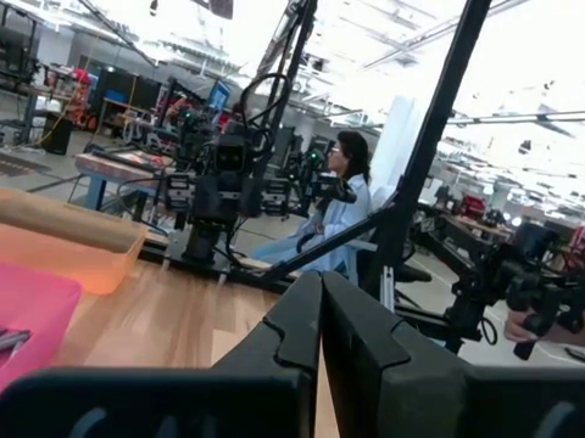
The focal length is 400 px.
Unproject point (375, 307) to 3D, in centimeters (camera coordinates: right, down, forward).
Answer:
(1.7, 1.8, 8.2)

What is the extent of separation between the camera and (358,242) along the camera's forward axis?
32.11 inches

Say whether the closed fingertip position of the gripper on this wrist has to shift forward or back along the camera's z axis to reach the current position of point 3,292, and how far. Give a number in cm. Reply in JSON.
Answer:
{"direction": "forward", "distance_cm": 31.1}

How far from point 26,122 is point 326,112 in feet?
12.40

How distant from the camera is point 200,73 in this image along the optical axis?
472.1 cm

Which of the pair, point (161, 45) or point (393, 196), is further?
point (161, 45)

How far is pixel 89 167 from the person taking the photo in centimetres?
168.9

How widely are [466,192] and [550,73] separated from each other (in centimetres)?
145.3

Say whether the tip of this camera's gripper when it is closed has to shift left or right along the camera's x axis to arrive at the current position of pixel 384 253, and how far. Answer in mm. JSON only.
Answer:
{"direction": "right", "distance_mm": 177}

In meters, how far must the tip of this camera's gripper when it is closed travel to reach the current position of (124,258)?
0.52

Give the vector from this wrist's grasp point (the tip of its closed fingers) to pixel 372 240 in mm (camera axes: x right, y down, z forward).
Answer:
(154, 24, 700)

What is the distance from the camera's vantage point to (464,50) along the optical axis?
2.307 feet

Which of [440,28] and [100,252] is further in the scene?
[440,28]

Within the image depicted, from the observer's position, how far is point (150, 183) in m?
1.76

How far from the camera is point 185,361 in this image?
0.47 meters

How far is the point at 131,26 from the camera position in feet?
15.17

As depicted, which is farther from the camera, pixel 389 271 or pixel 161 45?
pixel 161 45

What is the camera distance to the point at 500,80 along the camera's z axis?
4327 millimetres

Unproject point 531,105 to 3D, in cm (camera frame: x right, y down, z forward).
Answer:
(264.5, -125.8, 434.5)

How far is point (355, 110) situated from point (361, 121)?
5.98 inches

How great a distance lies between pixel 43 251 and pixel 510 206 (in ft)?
15.72

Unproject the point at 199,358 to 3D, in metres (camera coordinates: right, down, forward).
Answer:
(-0.115, 0.172, 0.482)

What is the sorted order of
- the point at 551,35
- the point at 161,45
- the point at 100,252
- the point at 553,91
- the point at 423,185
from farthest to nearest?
the point at 161,45 → the point at 553,91 → the point at 551,35 → the point at 423,185 → the point at 100,252

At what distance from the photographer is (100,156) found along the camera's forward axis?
1.83 metres

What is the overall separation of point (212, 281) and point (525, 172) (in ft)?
15.29

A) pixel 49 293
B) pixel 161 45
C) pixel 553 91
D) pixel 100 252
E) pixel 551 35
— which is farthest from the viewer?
pixel 161 45

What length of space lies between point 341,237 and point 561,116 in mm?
4457
